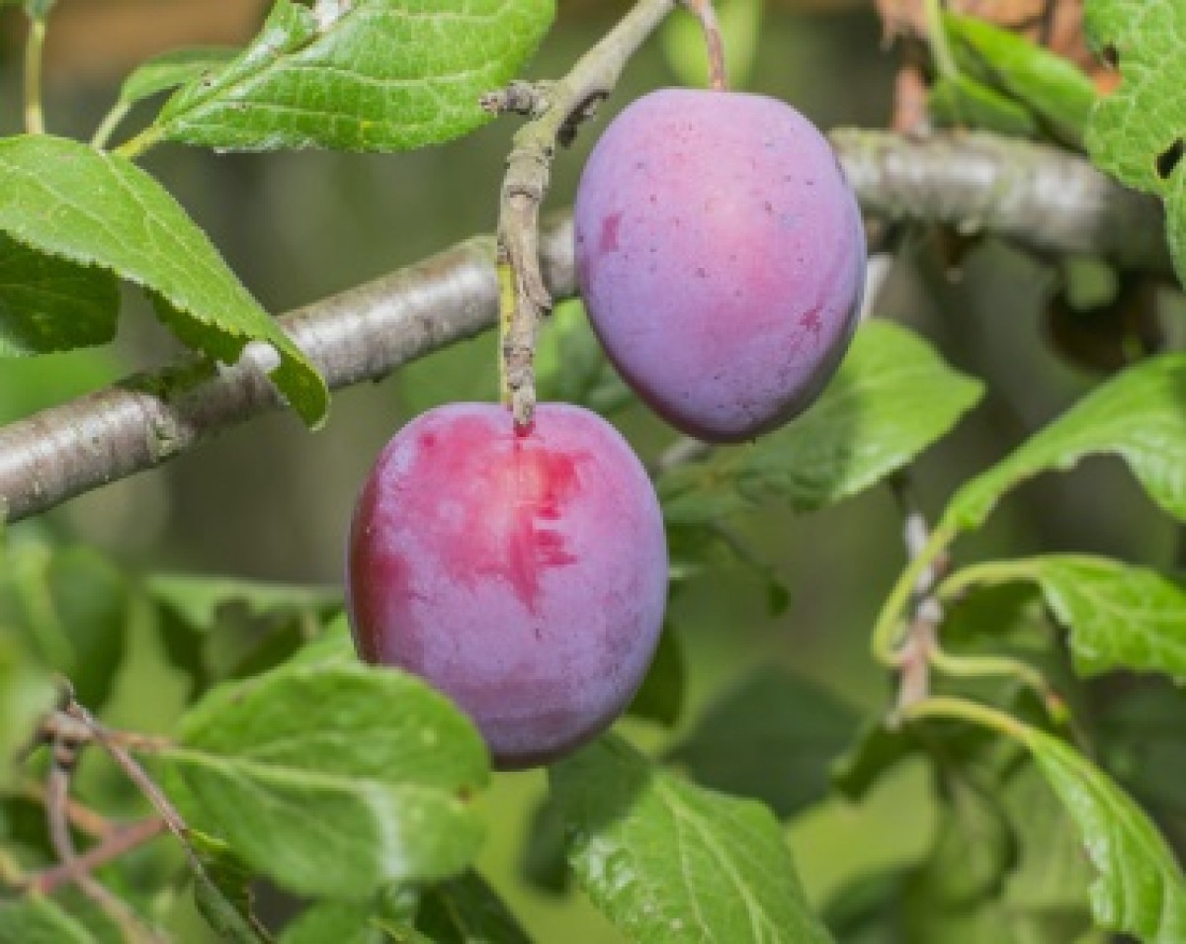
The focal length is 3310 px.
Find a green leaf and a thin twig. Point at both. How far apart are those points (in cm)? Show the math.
Green leaf: at (333, 777), depth ≈ 38.1 cm
Thin twig: at (99, 854), depth ≈ 41.1 cm
Offset across the image ≈ 3.4 cm
Depth offset = 41.1 − 38.1 = 3.0 cm
Distance = √(offset across the image² + depth offset²) = √(3.4² + 3.0²) = 4.5 cm
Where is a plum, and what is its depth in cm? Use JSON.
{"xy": [510, 570], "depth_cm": 41.3}
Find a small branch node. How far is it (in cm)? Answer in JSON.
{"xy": [518, 99], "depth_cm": 44.7}
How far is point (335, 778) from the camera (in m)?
0.381
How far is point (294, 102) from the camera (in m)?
0.486
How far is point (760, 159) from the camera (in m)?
0.443
